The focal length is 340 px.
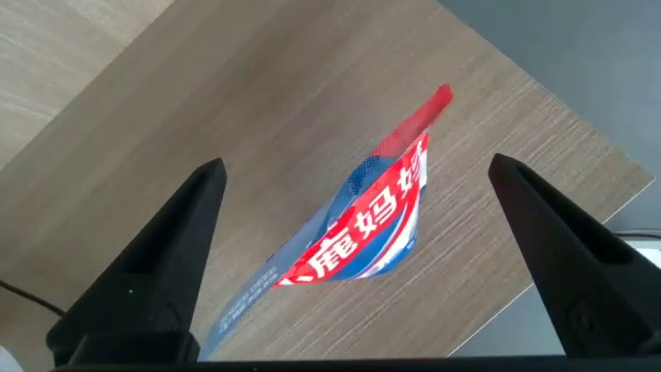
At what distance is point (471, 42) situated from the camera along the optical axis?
1.056 ft

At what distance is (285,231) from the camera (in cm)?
32.7

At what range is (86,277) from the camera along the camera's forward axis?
36.2 centimetres

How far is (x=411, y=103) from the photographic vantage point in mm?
327

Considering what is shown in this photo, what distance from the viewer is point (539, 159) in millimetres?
294

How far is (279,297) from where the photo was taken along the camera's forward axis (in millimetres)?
322
